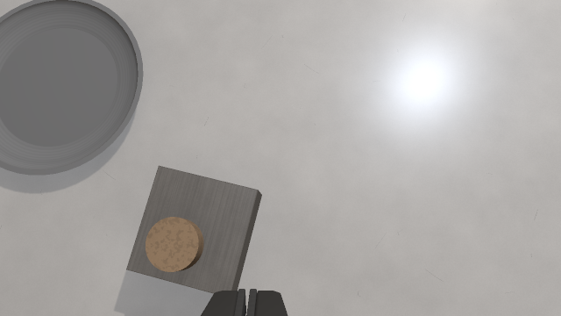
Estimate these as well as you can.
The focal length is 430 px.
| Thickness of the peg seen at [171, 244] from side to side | 0.031 m |
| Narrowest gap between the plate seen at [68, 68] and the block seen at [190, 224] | 0.042 m |
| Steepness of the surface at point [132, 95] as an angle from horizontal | 29° |
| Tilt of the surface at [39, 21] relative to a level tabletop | 18° |
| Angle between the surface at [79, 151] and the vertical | 69° |
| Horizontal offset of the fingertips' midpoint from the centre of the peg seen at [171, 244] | 0.065 m |
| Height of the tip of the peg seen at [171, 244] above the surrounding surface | 0.013 m |
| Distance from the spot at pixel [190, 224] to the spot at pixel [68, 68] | 0.162 m |
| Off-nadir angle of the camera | 13° |
